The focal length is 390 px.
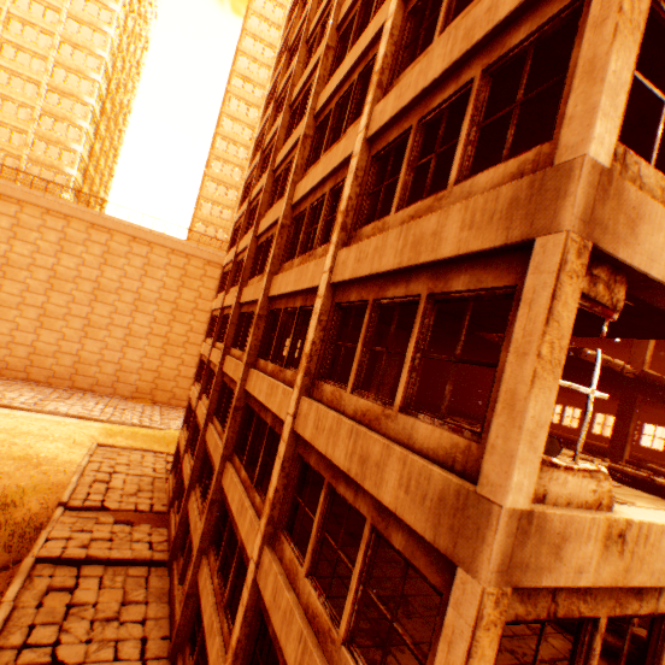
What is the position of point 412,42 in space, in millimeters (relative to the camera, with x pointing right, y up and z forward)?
(1526, 5552, 7753)

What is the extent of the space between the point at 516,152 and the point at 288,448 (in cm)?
728

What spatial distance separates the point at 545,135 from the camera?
23.3 ft

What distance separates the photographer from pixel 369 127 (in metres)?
8.04

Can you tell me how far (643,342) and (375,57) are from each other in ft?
49.8

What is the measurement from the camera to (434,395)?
21401 millimetres

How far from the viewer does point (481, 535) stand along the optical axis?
10.5 feet

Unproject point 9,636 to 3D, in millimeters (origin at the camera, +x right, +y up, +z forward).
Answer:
(-9571, -9004, 10689)

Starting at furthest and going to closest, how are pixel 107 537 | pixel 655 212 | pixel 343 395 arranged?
pixel 107 537, pixel 343 395, pixel 655 212

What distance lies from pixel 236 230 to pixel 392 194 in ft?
58.2

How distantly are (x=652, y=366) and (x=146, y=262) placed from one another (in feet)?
148

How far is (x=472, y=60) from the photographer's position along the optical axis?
18.1ft

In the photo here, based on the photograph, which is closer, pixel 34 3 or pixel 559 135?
pixel 559 135

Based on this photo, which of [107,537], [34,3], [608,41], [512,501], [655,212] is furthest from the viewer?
[34,3]

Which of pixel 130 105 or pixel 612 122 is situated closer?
pixel 612 122

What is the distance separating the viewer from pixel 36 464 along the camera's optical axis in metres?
22.9

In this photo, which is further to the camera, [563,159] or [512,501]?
[563,159]

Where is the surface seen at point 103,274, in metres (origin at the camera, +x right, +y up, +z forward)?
(-24.46, 6.12, 40.64)

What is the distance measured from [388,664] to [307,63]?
2043cm

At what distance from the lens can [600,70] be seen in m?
3.46

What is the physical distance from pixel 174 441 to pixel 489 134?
3280 cm

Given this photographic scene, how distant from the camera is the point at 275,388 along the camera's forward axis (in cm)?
927

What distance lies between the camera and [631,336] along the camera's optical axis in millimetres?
7260
